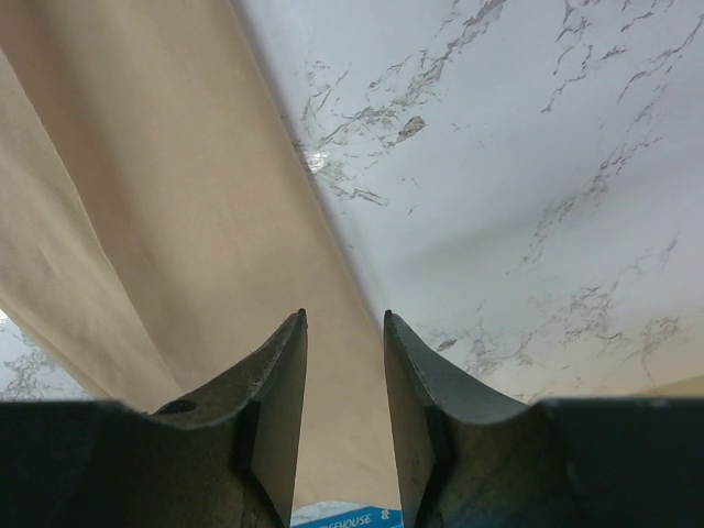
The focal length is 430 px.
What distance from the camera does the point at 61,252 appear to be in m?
0.25

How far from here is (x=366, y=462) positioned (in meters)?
0.31

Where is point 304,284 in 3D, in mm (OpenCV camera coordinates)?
(-26, 11, 246)

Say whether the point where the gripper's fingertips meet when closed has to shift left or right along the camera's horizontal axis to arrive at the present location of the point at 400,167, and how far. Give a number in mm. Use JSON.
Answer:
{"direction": "right", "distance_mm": 27}

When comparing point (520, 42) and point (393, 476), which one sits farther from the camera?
point (393, 476)

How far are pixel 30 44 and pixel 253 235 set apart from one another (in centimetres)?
13.3

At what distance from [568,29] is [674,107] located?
2.47 inches

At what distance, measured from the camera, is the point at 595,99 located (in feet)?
0.64

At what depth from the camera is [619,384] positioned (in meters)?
0.26

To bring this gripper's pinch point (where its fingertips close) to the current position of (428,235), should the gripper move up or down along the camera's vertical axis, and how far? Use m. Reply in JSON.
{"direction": "up", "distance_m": 0.036}

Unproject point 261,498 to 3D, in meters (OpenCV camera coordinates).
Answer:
(-0.015, 0.040, 0.074)

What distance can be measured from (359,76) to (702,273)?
0.21m

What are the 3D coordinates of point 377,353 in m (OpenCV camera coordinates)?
(0.017, 0.054, 0.264)

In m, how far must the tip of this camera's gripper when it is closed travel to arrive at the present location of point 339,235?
0.09

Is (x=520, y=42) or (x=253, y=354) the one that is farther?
(x=520, y=42)

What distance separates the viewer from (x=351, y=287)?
0.24m

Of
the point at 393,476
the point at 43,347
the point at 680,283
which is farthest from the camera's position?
the point at 393,476

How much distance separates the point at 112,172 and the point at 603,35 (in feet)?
0.79

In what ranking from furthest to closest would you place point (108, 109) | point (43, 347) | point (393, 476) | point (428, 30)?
point (393, 476) → point (43, 347) → point (108, 109) → point (428, 30)

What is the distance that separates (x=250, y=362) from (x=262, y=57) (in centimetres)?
15.1

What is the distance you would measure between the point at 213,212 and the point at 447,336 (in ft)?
0.49

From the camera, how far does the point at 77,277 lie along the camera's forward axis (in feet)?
0.83

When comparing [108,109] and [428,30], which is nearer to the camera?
[428,30]

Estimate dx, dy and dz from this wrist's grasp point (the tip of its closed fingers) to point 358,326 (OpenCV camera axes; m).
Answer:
(0.007, 0.016, 0.107)

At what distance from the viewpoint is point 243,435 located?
6.3 centimetres

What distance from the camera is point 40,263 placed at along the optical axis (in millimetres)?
250

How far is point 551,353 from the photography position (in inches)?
10.12
